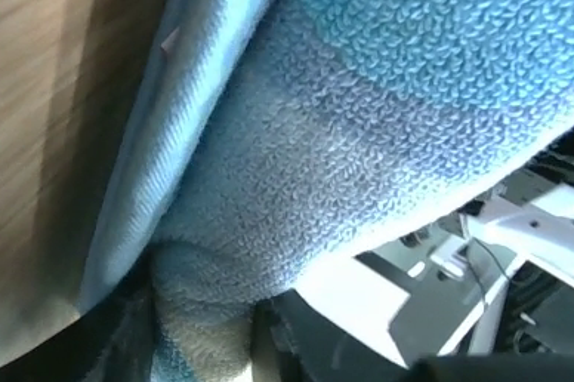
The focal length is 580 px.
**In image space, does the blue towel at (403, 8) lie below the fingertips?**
No

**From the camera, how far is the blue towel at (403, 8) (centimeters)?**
~6.6 centimeters

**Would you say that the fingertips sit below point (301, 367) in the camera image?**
No

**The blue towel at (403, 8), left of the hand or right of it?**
Right

